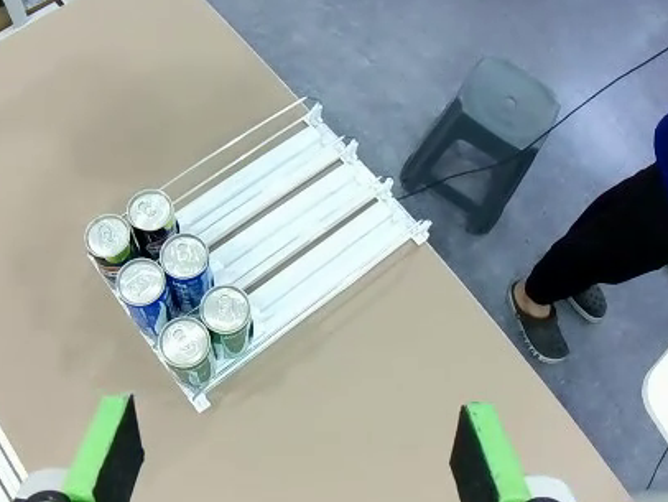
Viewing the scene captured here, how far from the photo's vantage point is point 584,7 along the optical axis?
7.729ft

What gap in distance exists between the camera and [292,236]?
30.40 inches

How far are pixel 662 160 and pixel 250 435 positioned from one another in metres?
0.892

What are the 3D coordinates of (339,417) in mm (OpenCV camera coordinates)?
(9, 200, 697)

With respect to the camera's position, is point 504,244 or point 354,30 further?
point 354,30

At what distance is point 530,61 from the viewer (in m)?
2.165

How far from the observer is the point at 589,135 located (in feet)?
6.836

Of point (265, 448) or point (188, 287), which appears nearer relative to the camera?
point (188, 287)

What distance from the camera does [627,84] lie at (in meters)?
2.224

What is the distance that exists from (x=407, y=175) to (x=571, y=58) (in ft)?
3.289

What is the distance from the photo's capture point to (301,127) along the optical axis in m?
0.842

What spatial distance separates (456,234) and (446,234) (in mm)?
33

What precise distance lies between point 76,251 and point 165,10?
43.9cm

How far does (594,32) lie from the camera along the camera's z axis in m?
2.304

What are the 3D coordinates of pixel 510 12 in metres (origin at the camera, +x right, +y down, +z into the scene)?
(0.747, -0.982, 2.252)

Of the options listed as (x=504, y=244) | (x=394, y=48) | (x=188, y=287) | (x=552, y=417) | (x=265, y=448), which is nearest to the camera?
(x=188, y=287)

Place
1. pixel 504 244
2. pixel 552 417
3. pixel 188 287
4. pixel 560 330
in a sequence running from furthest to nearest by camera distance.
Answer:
pixel 504 244
pixel 560 330
pixel 552 417
pixel 188 287

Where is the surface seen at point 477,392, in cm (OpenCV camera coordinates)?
(18.6, 18.0, 73.2)

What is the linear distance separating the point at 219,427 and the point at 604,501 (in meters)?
0.523

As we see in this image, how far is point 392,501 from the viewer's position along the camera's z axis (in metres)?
0.667

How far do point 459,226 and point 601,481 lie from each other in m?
1.224

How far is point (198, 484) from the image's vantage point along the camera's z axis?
64.4 centimetres

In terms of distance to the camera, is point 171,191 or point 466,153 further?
point 466,153
